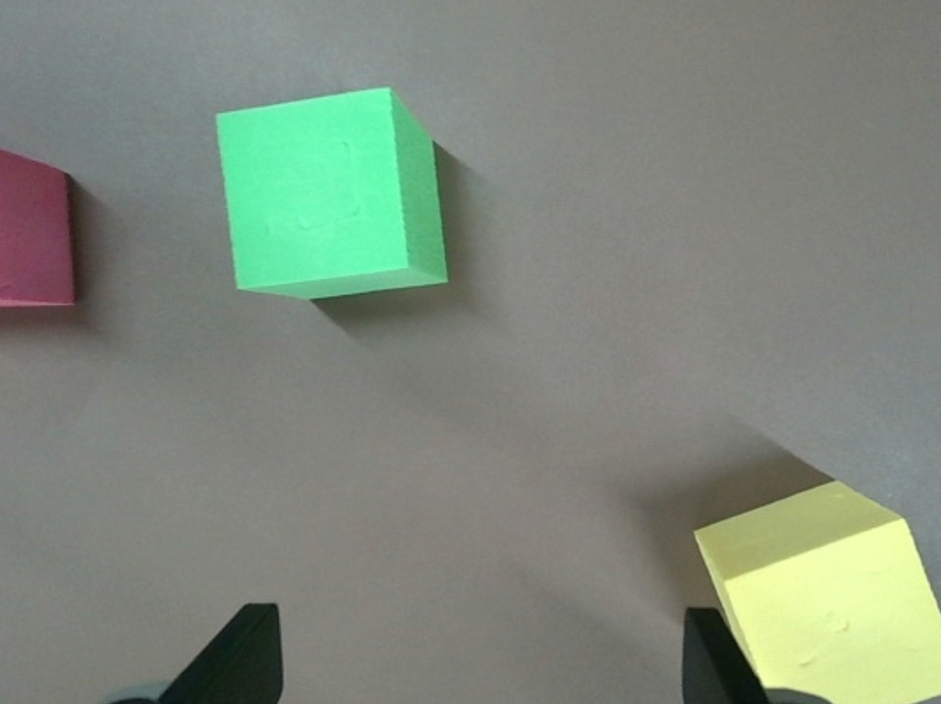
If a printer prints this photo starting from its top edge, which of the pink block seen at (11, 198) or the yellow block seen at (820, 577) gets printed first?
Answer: the pink block
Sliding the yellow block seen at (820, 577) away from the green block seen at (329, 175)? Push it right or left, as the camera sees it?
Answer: right
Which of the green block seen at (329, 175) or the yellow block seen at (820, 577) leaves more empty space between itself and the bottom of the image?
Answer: the green block
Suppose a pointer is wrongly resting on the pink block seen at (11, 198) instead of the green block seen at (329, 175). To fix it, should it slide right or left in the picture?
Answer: right
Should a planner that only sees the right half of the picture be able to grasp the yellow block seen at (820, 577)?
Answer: yes
